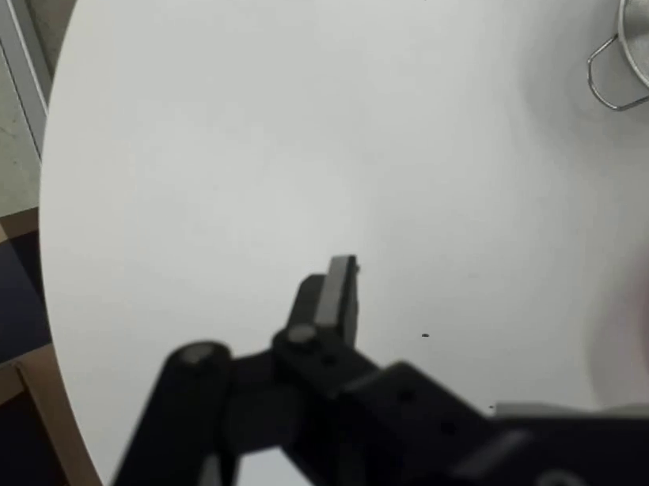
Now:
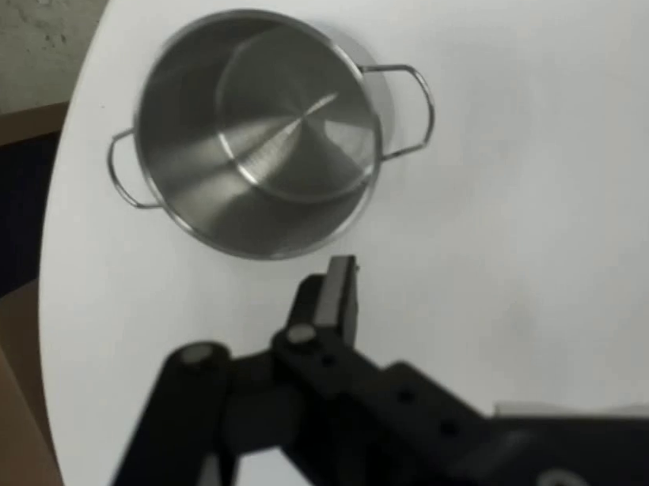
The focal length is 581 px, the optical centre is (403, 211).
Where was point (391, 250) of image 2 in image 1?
[238, 219]
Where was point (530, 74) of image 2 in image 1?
[287, 82]
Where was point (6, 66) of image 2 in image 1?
hidden
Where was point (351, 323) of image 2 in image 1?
on the gripper
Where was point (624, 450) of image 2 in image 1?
on the gripper
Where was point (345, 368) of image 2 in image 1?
on the gripper
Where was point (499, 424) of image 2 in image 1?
on the gripper
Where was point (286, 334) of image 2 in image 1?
on the gripper
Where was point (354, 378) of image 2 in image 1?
on the gripper
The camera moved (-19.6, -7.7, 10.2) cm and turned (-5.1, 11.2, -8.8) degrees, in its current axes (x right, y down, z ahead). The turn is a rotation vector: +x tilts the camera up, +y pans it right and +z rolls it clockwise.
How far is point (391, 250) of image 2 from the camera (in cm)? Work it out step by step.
Match in image 1: (238, 219)
Lens distortion: small
Without the rotation = (238, 219) rotated by (5.1, -11.2, 8.8) degrees = (110, 129)
Parallax in x = 110 - 391 = -281 px
Pixels from centre = 110 - 403 = -293 px
Depth = (focal length * move right - pixels from centre * move ahead) / parallax = (581 * (-19.6) - (-293) * 10.2) / (-281) = (-11387.6 - (-2988.6)) / (-281) = -8399 / (-281) = 29.9 cm
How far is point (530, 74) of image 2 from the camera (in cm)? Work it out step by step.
Match in image 1: (287, 82)
Lens distortion: small
Without the rotation = (287, 82) rotated by (5.1, -11.2, 8.8) degrees = (186, -10)
Parallax in x = 186 - 530 = -344 px
Pixels from centre = 186 - 403 = -217 px
Depth = (focal length * move right - pixels from centre * move ahead) / parallax = (581 * (-19.6) - (-217) * 10.2) / (-344) = (-11387.6 - (-2213.4)) / (-344) = -9174.2 / (-344) = 26.7 cm
